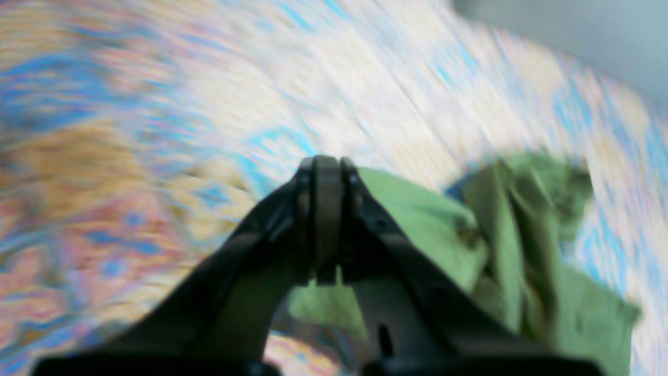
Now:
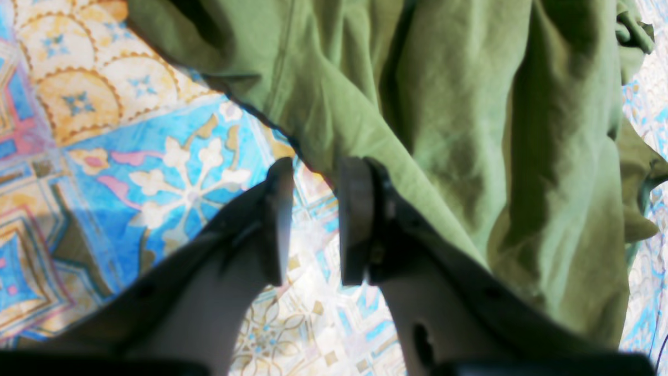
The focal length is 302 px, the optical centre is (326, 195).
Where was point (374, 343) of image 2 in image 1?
out of view
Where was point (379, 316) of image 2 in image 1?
out of view
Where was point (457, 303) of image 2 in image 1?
on the gripper
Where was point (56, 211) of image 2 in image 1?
out of view
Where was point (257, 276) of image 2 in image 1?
on the gripper
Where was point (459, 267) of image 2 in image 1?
on the gripper
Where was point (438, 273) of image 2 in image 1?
on the gripper
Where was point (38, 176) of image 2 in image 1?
out of view
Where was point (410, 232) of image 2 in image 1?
on the gripper
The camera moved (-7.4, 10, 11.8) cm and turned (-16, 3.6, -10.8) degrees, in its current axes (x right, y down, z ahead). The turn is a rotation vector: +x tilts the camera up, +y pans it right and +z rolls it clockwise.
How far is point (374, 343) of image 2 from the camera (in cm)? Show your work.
Match in image 1: out of view, so can't triangulate
Depth by eye ~ 19.4 cm
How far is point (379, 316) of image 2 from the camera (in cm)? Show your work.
Match in image 1: out of view, so can't triangulate
Depth by eye ~ 19.6 cm
